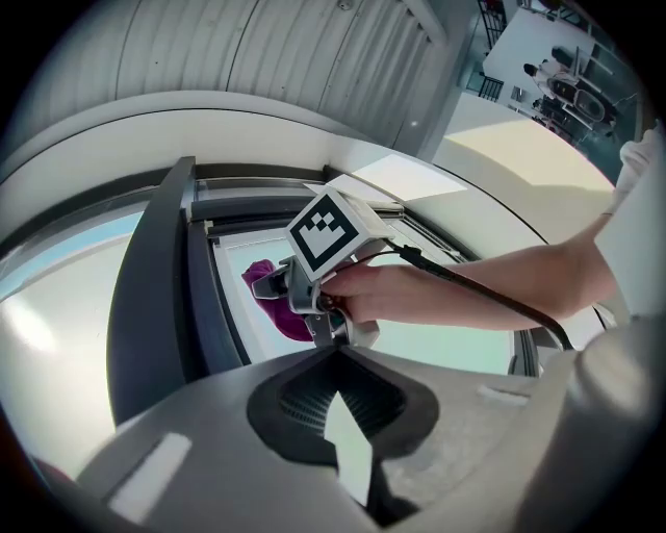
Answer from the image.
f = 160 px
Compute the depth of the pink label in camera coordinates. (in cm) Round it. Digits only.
no pink label in view
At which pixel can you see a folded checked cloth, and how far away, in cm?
not in frame
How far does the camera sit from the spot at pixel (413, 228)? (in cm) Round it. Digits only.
71
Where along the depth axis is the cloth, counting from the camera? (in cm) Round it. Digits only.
21
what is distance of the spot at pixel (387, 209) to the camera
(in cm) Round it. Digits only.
67
